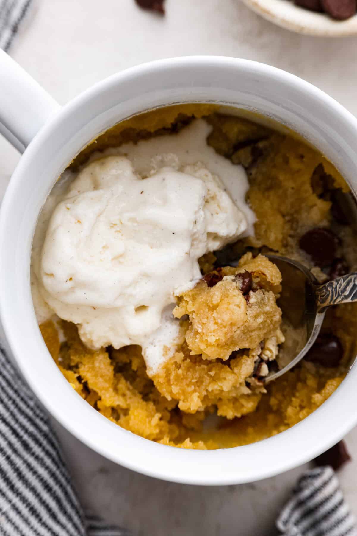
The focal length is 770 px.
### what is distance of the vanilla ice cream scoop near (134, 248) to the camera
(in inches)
6.9 in or so.

